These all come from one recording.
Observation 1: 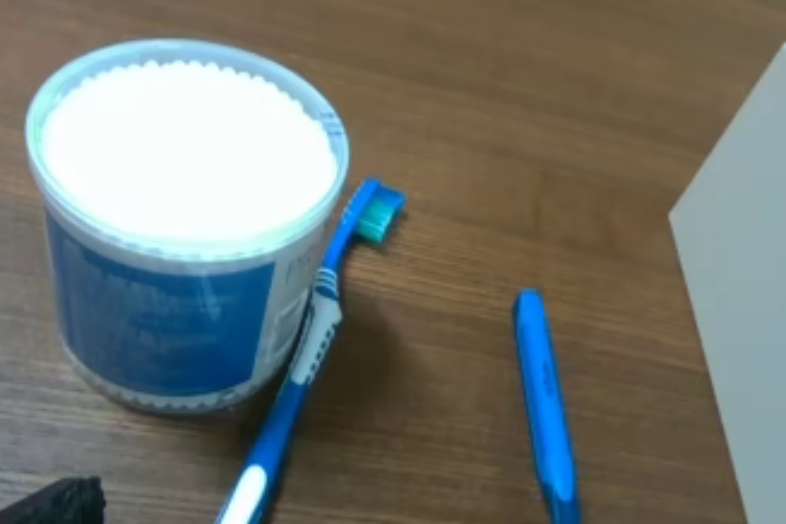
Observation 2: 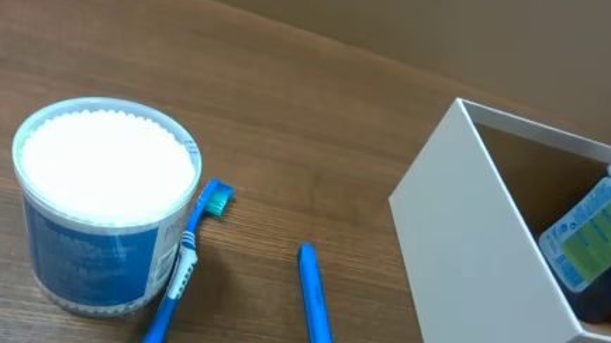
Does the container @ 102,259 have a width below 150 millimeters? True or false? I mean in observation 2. True.
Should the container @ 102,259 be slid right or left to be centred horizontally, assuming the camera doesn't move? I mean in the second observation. Right.
